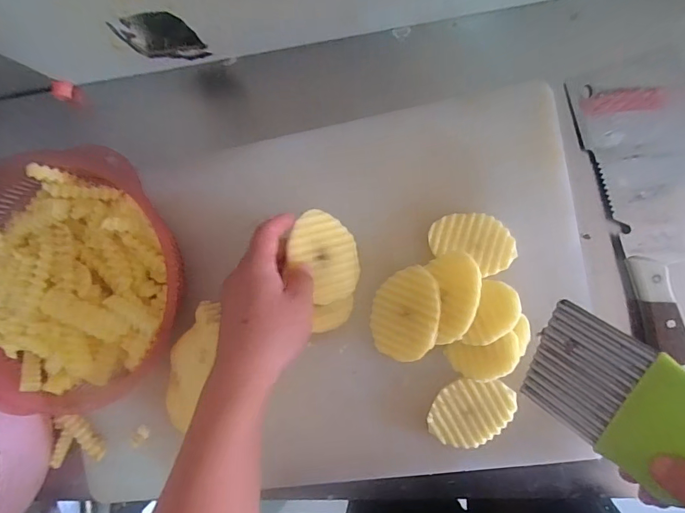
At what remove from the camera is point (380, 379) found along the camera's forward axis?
40.8 cm

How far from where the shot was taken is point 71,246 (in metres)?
0.392

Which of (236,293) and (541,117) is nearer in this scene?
(236,293)

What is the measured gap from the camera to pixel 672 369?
0.256 m

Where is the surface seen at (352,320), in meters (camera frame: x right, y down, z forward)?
(0.010, 0.066, 0.412)

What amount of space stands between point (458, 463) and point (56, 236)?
1.493 ft

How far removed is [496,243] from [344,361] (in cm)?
18.8

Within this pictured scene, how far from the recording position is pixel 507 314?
35.8 centimetres

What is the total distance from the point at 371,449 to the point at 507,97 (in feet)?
1.221

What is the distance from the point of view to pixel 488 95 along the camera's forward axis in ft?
1.300

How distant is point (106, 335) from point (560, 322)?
39.7cm

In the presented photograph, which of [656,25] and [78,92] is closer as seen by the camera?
[656,25]

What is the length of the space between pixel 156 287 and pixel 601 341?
0.391m

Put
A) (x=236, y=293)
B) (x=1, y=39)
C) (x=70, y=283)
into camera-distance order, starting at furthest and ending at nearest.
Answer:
(x=1, y=39), (x=70, y=283), (x=236, y=293)

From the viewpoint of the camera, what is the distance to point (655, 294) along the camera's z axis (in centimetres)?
36.5

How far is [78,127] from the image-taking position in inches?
21.37

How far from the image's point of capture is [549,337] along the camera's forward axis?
0.318 m

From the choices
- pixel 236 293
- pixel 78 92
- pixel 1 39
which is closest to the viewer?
pixel 236 293

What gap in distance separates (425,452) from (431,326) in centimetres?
14.2

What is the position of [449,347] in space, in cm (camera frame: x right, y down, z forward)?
(10.3, 8.8, 38.7)

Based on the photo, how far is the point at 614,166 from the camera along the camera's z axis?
38.0 centimetres

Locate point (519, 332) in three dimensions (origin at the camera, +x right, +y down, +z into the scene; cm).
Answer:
(16.0, 6.9, 36.4)
